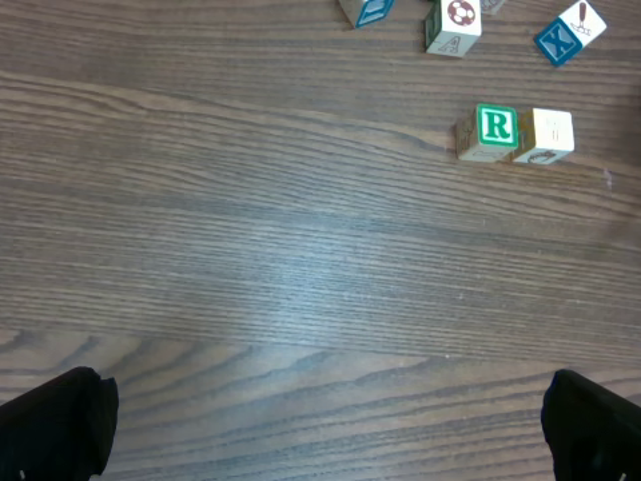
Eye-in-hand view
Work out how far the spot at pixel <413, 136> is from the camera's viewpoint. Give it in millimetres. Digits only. 319
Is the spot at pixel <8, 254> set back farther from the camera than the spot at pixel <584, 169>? No
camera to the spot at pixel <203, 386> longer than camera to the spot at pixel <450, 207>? No
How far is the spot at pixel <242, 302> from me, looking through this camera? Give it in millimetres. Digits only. 274
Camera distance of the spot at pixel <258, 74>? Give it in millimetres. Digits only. 305
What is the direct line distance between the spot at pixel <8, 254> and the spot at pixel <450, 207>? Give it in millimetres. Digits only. 288
